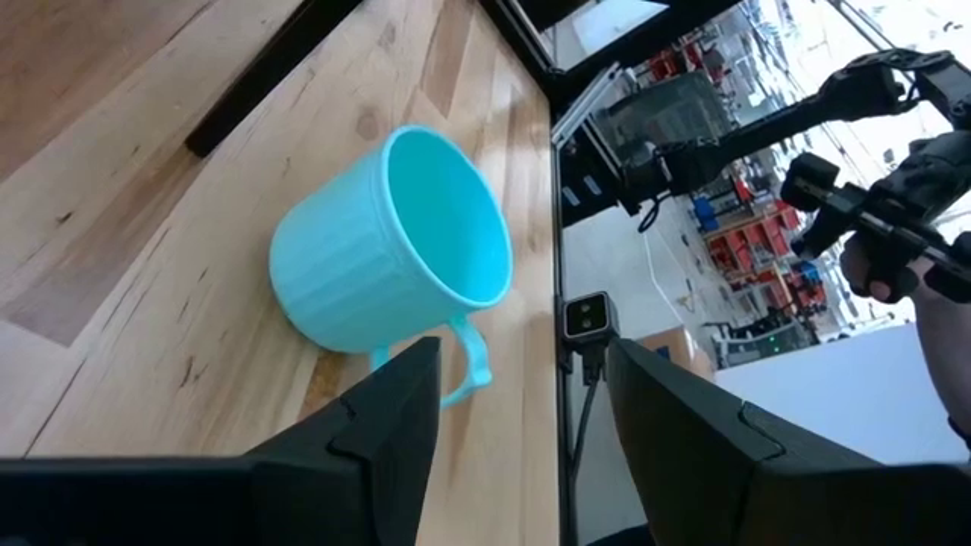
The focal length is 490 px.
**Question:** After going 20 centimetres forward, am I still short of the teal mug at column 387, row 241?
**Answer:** nope

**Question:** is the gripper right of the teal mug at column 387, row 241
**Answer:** yep

